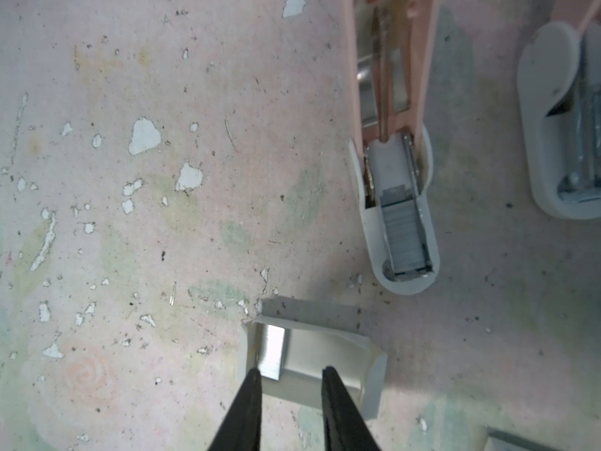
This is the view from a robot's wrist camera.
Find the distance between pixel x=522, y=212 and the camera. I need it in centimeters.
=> about 11.2 centimeters
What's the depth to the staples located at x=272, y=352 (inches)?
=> about 4.9 inches
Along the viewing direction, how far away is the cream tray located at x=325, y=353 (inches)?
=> about 4.8 inches
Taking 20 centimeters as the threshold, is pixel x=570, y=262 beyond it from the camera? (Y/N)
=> N
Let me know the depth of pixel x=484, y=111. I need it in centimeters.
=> about 11.4 centimeters
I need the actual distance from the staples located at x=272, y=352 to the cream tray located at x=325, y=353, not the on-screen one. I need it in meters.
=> about 0.026 meters
